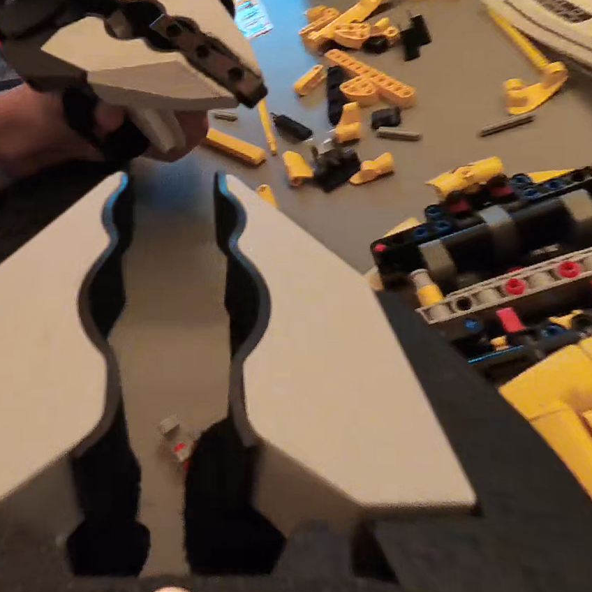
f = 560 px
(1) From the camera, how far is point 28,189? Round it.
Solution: Roughly 37 cm.
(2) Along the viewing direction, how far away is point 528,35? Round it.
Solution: Point 528,35 sits about 32 cm away.
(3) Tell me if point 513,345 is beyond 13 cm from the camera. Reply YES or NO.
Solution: YES.
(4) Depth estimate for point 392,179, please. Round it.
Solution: That's 29 cm.
